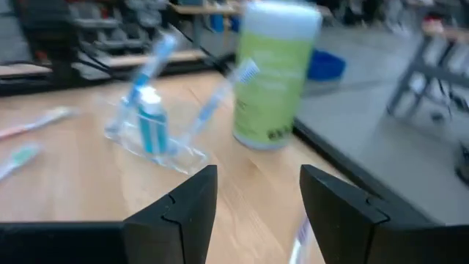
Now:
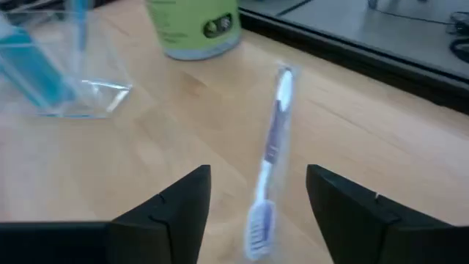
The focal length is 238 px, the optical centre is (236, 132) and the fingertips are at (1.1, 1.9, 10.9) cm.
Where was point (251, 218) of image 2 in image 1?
out of view
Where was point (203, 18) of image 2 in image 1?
[270, 126]
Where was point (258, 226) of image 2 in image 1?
out of view
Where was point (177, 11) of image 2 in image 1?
[257, 119]
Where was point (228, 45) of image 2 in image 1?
[279, 146]
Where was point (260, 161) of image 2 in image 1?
[294, 240]
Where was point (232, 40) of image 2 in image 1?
[283, 145]
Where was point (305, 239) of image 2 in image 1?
out of view
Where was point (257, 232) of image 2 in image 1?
out of view
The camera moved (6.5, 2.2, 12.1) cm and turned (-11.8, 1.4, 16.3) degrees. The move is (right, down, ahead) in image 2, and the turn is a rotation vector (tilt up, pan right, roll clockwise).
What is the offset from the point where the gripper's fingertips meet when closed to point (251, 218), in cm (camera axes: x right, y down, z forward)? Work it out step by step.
Same point in image 1: out of view, so can't triangulate
Estimated depth ≈ 13.6 cm
Right of the camera = (x - centre x) · depth / focal length = (251 - 236) · 13.6 / 238 = 0.9 cm
Down from the camera = (y - centre y) · depth / focal length = (218 - 132) · 13.6 / 238 = 4.9 cm
Offset = (right, down, depth) - fingertips = (0.9, 4.9, 13.6) - (1.1, 1.9, 10.9) = (-0.2, 3.0, 2.7) cm
Between the fingers? no
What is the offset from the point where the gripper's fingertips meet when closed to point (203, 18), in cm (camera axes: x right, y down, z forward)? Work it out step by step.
Same point in image 1: (270, 126)
Lens distortion: small
Without the rotation = (270, 126) rotated by (11.8, -1.4, -16.3) degrees = (255, 68)
Disparity in x = 255 - 203 = 52 px
Pixels from centre = 255 - 236 = 19 px
Depth = (focal length · move right - pixels from centre · move ahead) / disparity = (238 · 6.5 - 19 · 12.1) / 52 = (1547 - 229.9) / 52 = 1317.1 / 52 = 25.3 cm
Right of the camera = (x - centre x) · depth / focal length = (203 - 236) · 25.3 / 238 = -3.5 cm
Down from the camera = (y - centre y) · depth / focal length = (18 - 132) · 25.3 / 238 = -12.1 cm
Offset = (right, down, depth) - fingertips = (-3.5, -12.1, 25.3) - (1.1, 1.9, 10.9) = (-4.6, -14.0, 14.4) cm
Between the fingers? no
